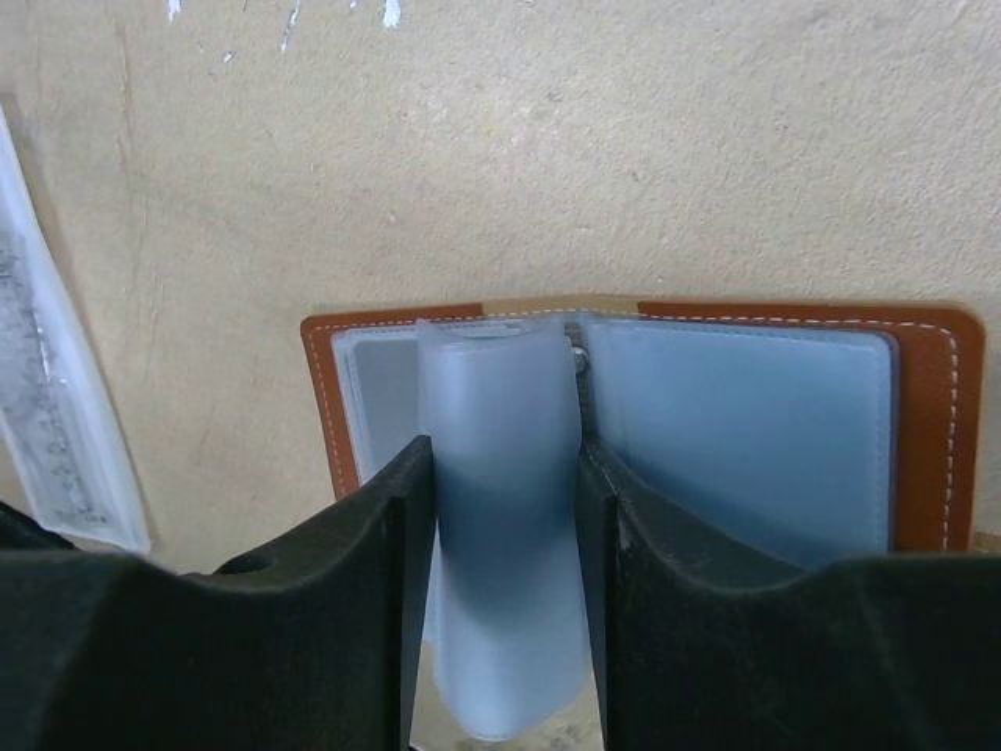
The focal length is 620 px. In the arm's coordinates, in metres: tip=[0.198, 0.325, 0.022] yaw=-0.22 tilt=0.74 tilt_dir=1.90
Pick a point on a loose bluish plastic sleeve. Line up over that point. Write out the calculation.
Loose bluish plastic sleeve: at (501, 565)
Going straight down, the gripper lands at: (506, 449)
Offset right in the picture ~ 0.004 m
Offset up in the picture ~ -0.024 m
Picture right, in the arm's axes = (cos(yaw), sin(yaw)) = (cos(-0.22), sin(-0.22)) = (0.976, -0.218)
Picture up, in the arm's axes = (-sin(yaw), cos(yaw)) = (0.218, 0.976)
Move = offset right * picture right + offset up * picture up = 0.004 * (0.976, -0.218) + (-0.024) * (0.218, 0.976) = (-0.001, -0.024) m
New position = tip + move = (0.198, 0.325) + (-0.001, -0.024) = (0.197, 0.301) m
Length of the move = sqrt((-0.001)**2 + (-0.024)**2) = 0.024 m
Lined up before the move (within 0.02 m)? 0.024 >= 0.02, so no
